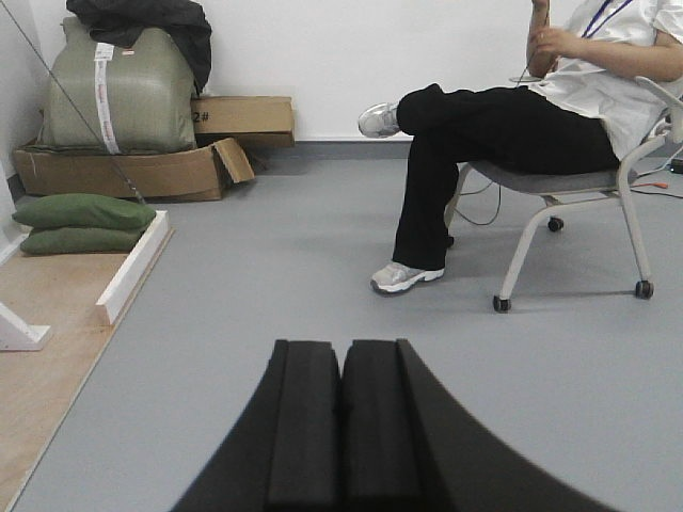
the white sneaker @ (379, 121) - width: 5 inches
